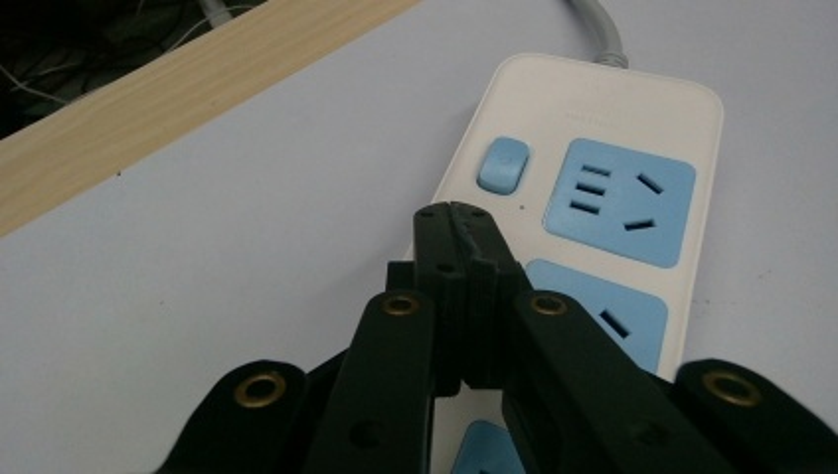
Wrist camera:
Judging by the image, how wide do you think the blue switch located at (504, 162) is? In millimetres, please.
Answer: 12 mm.
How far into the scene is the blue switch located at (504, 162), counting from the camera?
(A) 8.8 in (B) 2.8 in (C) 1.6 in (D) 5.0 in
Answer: (D) 5.0 in
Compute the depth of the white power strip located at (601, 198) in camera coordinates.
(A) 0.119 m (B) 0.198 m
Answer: (A) 0.119 m
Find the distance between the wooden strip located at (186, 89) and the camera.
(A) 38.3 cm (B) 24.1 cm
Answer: (B) 24.1 cm
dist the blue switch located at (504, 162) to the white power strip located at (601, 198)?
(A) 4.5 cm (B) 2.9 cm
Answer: (B) 2.9 cm
